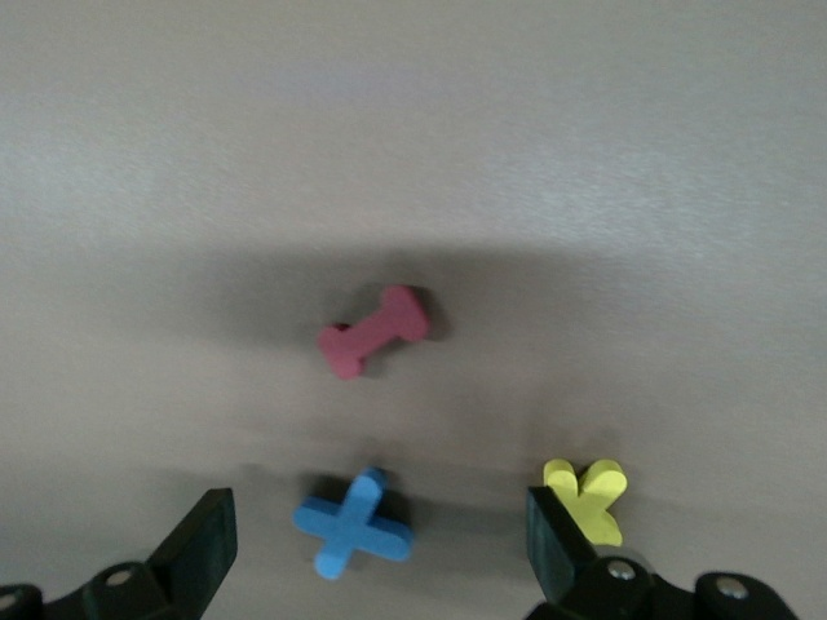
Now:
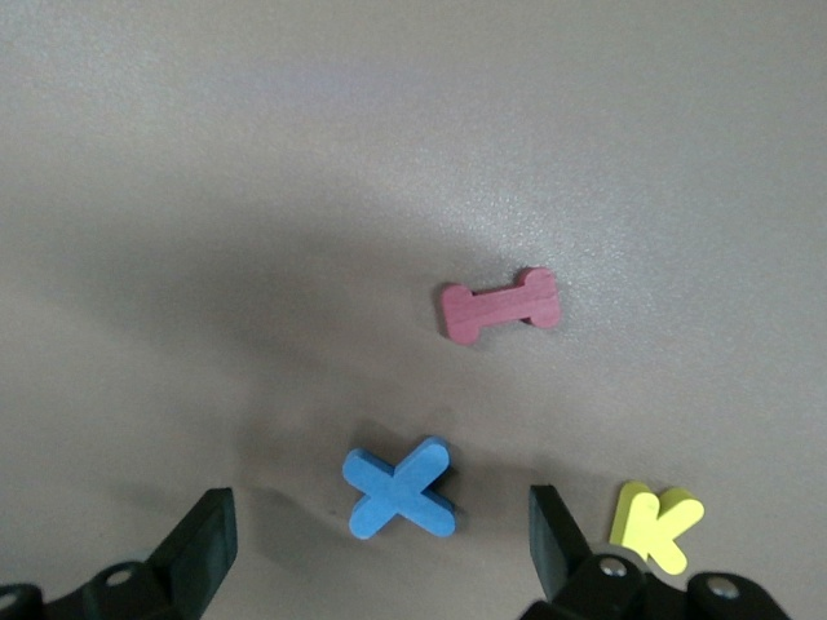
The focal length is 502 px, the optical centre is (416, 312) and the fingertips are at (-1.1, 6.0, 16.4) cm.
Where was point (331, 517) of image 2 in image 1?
[299, 566]
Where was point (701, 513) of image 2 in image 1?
[624, 483]
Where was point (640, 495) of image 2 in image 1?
[556, 473]
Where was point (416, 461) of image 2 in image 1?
[353, 497]
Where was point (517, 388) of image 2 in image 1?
[424, 400]
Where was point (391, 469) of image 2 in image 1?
[334, 510]
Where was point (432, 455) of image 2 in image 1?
[364, 488]
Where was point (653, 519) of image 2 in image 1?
[575, 497]
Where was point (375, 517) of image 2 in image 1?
[336, 557]
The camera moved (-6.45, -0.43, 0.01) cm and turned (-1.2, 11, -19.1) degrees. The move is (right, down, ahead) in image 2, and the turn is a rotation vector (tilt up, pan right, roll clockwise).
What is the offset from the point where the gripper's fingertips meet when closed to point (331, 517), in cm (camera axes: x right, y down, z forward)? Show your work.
Same point in image 1: (299, 566)
Lens distortion: small
With the camera's turn undone = (299, 566) rotated by (1.2, -11, 19.1) degrees = (111, 501)
Parallax in x = 111 - 331 = -220 px
Pixels from centre = 111 - 416 = -305 px
Depth = (focal length · move right - pixels from centre · move ahead) / parallax = (502 · (-6.45) - (-305) · 0.01) / (-220) = (-3237.9 - (-3.05)) / (-220) = -3234.85 / (-220) = 14.7 cm
Right of the camera = (x - centre x) · depth / focal length = (331 - 416) · 14.7 / 502 = -2.5 cm
Down from the camera = (y - centre y) · depth / focal length = (517 - 312) · 14.7 / 502 = 6.0 cm
Offset = (right, down, depth) - fingertips = (-2.5, 6.0, 14.7) - (-1.1, 6.0, 16.4) = (-1.4, 0.0, -1.7) cm
Between the fingers? yes
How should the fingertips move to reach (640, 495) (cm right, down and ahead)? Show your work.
Same point in image 1: (556, 473)
Lens distortion: small
With the camera's turn undone = (556, 473) rotated by (1.2, -11, 19.1) degrees = (401, 478)
Parallax in x = 401 - 640 = -239 px
Pixels from centre = 401 - 416 = -15 px
Depth = (focal length · move right - pixels from centre · move ahead) / parallax = (502 · (-6.45) - (-15) · 0.01) / (-239) = (-3237.9 - (-0.15)) / (-239) = -3237.75 / (-239) = 13.5 cm
Right of the camera = (x - centre x) · depth / focal length = (640 - 416) · 13.5 / 502 = 6.0 cm
Down from the camera = (y - centre y) · depth / focal length = (495 - 312) · 13.5 / 502 = 4.9 cm
Offset = (right, down, depth) - fingertips = (6.0, 4.9, 13.5) - (-1.1, 6.0, 16.4) = (7.1, -1.1, -2.9) cm
Between the fingers? no
